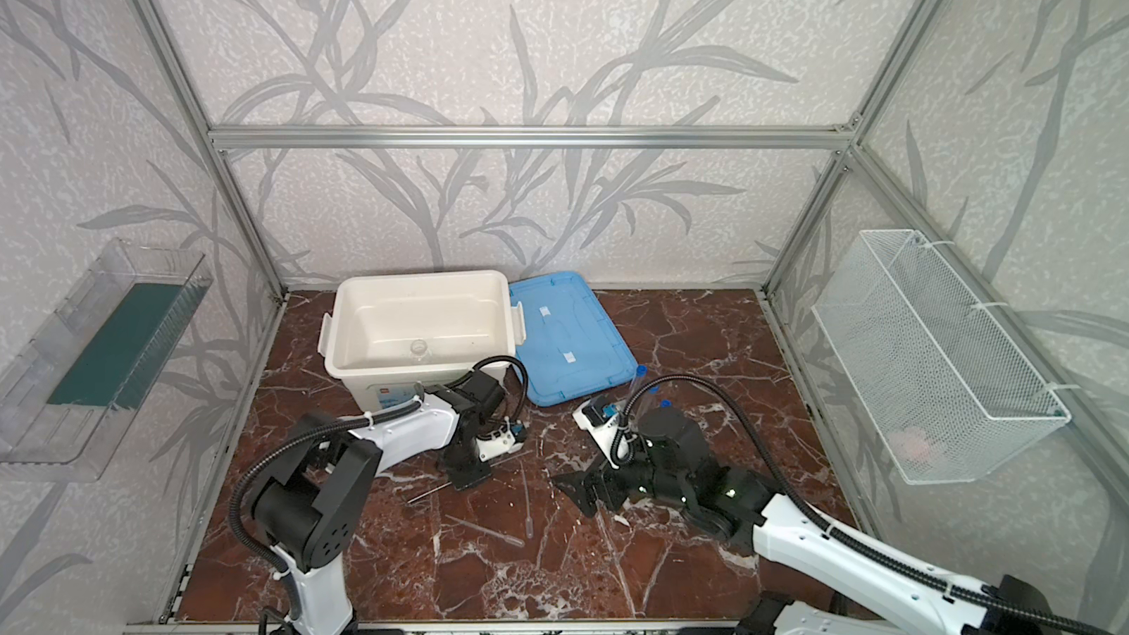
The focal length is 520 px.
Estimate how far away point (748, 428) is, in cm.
61.2
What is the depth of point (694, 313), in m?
1.199
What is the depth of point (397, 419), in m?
0.590
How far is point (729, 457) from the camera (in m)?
0.962
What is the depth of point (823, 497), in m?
0.910
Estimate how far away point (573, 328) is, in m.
1.158
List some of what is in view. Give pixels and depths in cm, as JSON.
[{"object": "clear plastic pipette", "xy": [529, 527], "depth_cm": 87.4}]
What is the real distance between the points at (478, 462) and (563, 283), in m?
0.549
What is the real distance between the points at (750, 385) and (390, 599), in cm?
79.5
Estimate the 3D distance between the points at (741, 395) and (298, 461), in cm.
87.7
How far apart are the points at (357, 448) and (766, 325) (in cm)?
100.8
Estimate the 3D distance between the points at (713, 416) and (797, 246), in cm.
44.9
